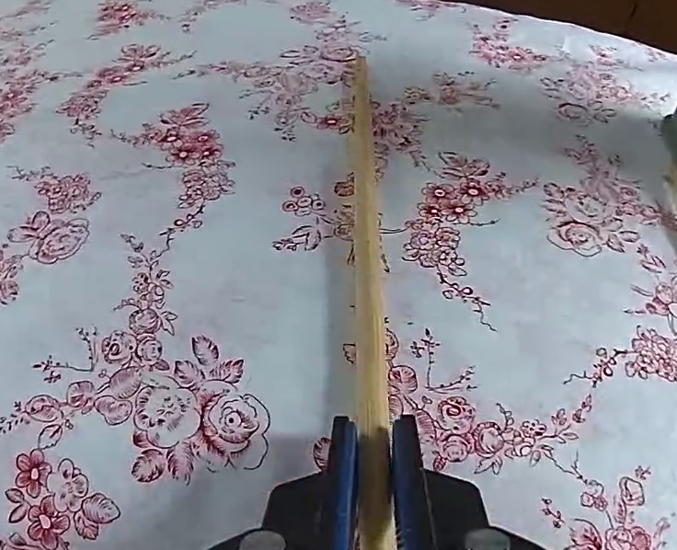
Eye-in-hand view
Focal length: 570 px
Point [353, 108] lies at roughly twenty-one centimetres from the camera.
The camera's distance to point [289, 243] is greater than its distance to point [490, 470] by four centimetres.
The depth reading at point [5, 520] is eleven centimetres.
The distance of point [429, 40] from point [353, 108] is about seven centimetres.
